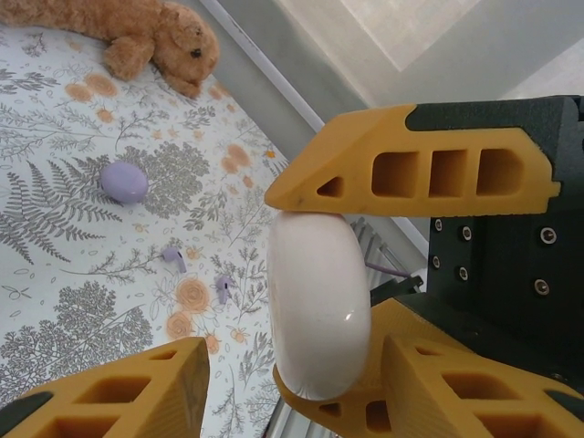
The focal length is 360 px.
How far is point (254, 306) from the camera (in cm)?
44.4
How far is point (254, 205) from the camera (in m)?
0.554
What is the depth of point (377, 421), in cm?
9.8
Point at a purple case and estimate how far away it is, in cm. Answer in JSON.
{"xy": [123, 180], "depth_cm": 38.6}
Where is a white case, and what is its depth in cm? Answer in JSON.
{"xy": [317, 300], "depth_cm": 7.4}
